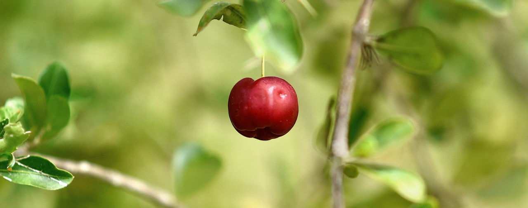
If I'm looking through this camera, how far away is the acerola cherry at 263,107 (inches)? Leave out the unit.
7.5
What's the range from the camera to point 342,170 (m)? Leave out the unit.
0.208
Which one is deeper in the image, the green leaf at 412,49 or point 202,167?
point 202,167
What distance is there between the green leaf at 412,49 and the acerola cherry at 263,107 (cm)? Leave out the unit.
6.0
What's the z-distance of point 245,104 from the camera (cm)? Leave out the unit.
19.2
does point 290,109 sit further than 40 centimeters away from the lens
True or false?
false
